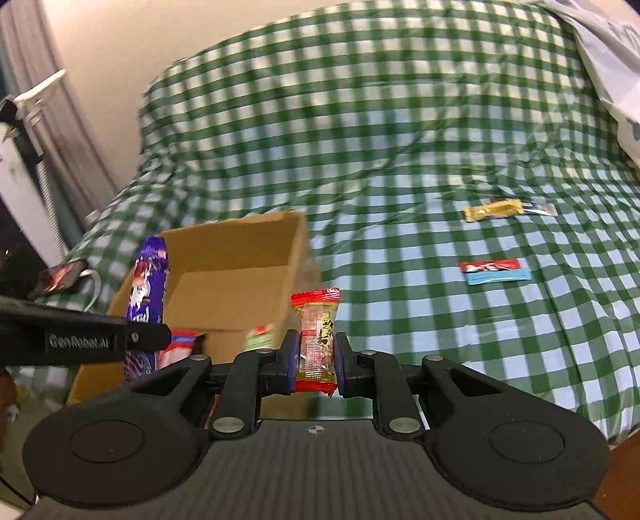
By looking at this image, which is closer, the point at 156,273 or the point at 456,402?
the point at 456,402

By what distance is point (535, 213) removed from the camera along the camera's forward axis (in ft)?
1.529

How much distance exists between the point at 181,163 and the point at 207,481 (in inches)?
31.50

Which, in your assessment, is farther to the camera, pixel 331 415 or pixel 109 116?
pixel 109 116

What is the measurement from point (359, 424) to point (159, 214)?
683 mm

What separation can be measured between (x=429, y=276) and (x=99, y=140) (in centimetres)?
122.0

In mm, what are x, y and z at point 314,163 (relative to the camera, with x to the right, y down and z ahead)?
(-7, -242, 668)

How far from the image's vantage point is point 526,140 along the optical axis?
1.757ft

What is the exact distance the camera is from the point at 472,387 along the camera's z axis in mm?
72

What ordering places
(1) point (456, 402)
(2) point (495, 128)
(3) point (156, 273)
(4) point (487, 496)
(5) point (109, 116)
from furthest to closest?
(5) point (109, 116) → (2) point (495, 128) → (3) point (156, 273) → (1) point (456, 402) → (4) point (487, 496)

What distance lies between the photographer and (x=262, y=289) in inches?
18.65

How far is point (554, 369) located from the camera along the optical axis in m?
0.272

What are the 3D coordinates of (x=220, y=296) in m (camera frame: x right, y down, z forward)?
(-0.162, 0.049, 0.481)

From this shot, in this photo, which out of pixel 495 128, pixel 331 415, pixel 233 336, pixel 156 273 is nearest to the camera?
pixel 156 273

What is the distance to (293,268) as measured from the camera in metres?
0.347

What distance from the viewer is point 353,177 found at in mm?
651

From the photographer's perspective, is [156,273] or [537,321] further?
[537,321]

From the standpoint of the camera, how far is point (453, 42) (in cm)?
48.0

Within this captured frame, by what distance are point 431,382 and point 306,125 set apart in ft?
2.167

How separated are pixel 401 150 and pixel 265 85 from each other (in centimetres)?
34.8

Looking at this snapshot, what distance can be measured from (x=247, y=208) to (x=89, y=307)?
17.36 inches

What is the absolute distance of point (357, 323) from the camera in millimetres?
415

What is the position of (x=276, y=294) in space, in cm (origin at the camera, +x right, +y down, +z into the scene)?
(-6.4, 4.3, 45.9)
